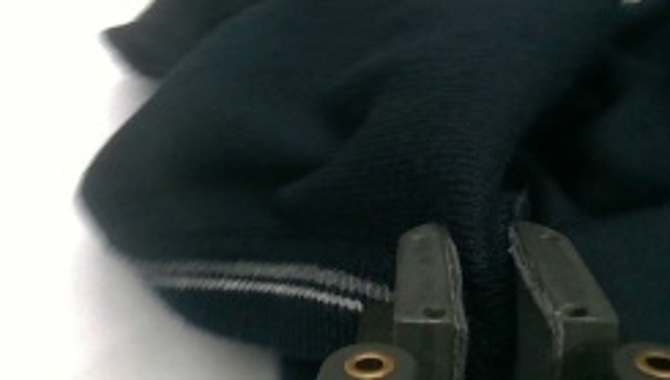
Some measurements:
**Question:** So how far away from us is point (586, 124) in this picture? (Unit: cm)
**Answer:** Depth: 18 cm.

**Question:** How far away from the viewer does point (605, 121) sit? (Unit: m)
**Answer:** That's 0.19 m.

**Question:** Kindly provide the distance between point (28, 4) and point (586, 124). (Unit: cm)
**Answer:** Best guess: 26 cm.

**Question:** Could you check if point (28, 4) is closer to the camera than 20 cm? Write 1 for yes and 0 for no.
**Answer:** 0

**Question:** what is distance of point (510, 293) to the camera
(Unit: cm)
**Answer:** Approximately 10 cm.

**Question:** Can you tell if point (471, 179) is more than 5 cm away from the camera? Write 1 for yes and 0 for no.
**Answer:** 1

